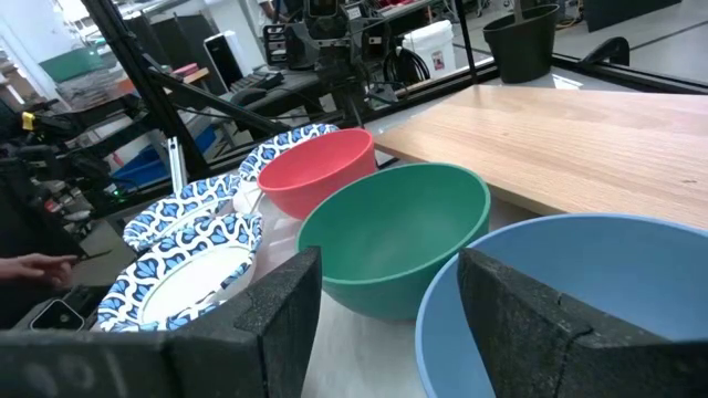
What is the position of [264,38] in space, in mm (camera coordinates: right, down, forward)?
(-136, -239, 523)

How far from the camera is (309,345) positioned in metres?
0.093

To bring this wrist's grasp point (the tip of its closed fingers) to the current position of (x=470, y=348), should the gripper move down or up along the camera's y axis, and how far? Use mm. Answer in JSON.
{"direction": "down", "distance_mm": 64}

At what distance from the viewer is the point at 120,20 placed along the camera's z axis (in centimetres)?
71.1

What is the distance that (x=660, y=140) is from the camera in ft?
0.922

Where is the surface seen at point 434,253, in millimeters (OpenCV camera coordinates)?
(66, 46, 309)

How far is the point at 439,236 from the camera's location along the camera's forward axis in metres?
0.311

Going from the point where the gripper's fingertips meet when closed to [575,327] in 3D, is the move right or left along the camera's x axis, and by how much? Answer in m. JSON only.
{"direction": "right", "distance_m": 0.026}

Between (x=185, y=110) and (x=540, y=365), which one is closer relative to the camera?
(x=540, y=365)

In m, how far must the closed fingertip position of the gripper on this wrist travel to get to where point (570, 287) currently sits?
0.172

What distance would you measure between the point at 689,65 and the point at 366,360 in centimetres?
318.1

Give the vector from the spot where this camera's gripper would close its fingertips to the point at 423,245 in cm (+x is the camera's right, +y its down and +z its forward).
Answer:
(4.8, 2.2, 21.2)

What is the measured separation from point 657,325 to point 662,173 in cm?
11.4

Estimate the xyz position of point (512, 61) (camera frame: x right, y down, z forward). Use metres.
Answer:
(0.289, -0.260, 0.663)

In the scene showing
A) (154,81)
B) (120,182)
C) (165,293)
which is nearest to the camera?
(165,293)

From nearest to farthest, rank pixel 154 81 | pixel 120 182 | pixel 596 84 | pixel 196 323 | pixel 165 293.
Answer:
1. pixel 196 323
2. pixel 165 293
3. pixel 596 84
4. pixel 154 81
5. pixel 120 182

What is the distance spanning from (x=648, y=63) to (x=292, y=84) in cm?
272.1

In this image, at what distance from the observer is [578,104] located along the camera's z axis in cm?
37.8

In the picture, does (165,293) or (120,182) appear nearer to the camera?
(165,293)

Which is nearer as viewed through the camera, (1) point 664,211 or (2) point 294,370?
(2) point 294,370

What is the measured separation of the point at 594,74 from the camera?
0.572m

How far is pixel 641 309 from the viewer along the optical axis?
0.204 metres

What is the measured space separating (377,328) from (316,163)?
27.8 cm

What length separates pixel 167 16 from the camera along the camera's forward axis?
416.8 cm

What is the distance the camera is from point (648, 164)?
26.3 centimetres

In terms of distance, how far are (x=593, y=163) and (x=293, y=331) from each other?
296 millimetres

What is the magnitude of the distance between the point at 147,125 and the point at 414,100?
0.624 metres
